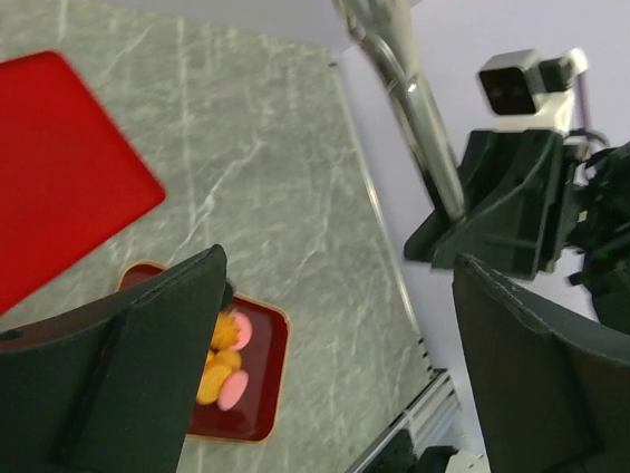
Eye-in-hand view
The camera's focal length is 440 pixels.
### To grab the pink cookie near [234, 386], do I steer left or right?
left

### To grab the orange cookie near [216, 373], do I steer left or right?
left

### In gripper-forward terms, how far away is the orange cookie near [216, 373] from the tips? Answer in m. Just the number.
0.086

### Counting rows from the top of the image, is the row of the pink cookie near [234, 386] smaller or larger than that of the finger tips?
larger

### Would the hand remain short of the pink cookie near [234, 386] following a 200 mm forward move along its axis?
no

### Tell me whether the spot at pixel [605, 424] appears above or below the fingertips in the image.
below

